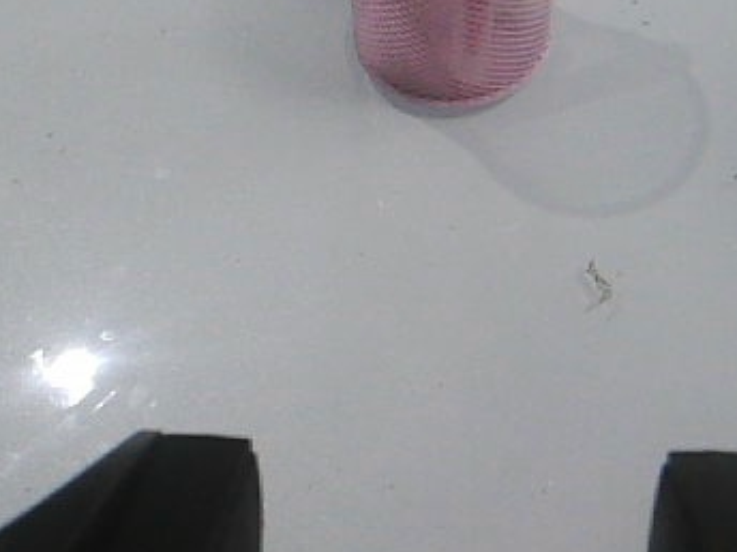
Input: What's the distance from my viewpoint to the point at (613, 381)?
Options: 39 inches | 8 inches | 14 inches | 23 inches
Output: 14 inches
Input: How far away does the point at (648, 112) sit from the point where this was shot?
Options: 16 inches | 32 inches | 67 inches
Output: 16 inches
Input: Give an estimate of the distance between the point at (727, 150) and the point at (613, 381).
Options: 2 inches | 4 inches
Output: 4 inches
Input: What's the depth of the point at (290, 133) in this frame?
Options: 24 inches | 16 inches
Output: 16 inches
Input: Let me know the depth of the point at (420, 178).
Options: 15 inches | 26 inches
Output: 15 inches
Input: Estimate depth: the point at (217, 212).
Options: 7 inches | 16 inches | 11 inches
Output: 16 inches
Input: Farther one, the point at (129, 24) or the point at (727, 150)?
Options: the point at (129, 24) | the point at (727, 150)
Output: the point at (129, 24)
